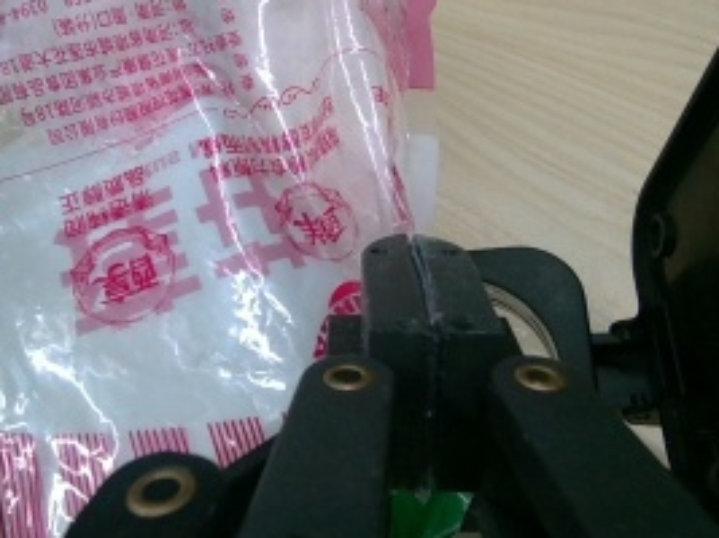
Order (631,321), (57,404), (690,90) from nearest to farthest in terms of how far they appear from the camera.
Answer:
(57,404) → (631,321) → (690,90)

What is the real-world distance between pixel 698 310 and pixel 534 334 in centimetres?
4.7

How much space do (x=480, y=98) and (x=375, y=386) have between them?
0.263 m

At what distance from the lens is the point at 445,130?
300mm

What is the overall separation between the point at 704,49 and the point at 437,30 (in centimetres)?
14.0

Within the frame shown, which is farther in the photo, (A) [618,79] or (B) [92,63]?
(A) [618,79]

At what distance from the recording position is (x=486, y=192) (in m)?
0.275

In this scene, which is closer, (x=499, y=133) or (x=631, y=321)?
(x=631, y=321)

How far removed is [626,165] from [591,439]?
0.757ft

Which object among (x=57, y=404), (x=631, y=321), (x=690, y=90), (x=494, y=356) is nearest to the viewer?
(x=494, y=356)

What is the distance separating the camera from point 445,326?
0.267 ft

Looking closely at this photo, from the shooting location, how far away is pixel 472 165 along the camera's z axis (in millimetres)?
285

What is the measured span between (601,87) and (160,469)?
0.289 metres

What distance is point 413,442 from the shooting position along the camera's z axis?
0.081 m

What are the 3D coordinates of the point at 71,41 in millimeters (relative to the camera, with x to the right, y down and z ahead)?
(-72, -57, 144)

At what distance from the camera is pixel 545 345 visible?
154mm

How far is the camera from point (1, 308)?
0.126 metres

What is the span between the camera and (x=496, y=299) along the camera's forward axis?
16.2cm

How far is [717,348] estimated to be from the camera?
11.0 cm

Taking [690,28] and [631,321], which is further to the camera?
[690,28]

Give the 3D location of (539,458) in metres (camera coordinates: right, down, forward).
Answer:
(0.018, 0.019, 0.059)

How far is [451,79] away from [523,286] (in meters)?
0.193

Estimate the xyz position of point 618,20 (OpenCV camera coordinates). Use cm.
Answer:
(13.8, -13.3, 30.5)
